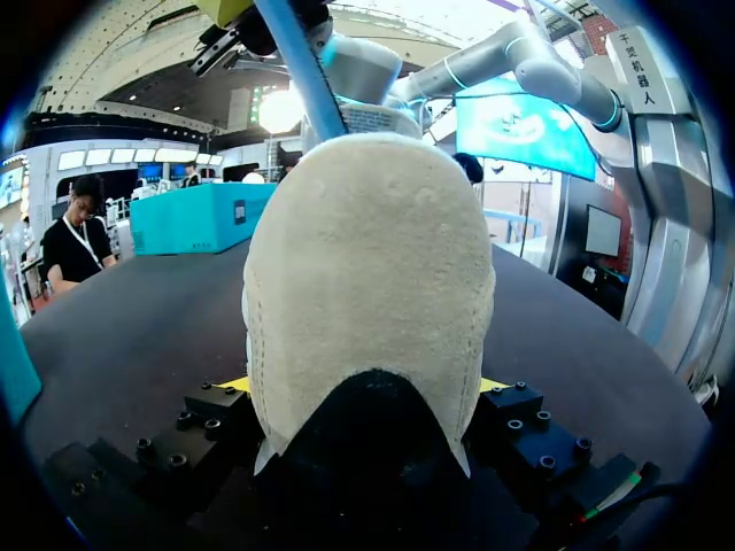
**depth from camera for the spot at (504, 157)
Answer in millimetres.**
1256

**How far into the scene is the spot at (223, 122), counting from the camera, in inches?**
173

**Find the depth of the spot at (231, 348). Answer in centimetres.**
16

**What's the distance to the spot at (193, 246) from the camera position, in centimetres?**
40

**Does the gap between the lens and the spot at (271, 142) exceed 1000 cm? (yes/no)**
No

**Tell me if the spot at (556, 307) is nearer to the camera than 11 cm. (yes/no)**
No

